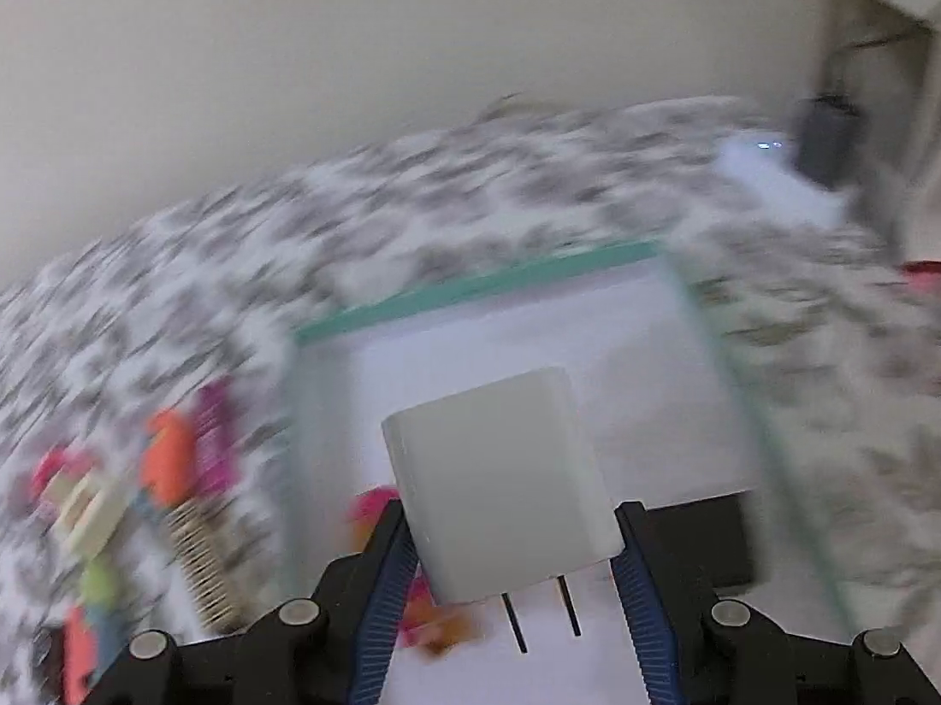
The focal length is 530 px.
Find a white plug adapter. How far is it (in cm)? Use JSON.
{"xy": [500, 461], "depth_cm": 10.2}
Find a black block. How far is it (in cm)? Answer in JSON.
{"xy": [705, 530], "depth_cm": 20.2}
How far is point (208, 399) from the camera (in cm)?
30.2
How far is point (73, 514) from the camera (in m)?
0.242
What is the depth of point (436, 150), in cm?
45.2
